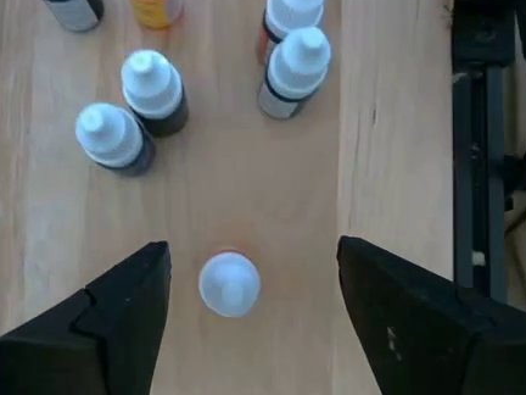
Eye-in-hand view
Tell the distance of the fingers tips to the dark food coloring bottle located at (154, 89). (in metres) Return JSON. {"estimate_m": 0.052}
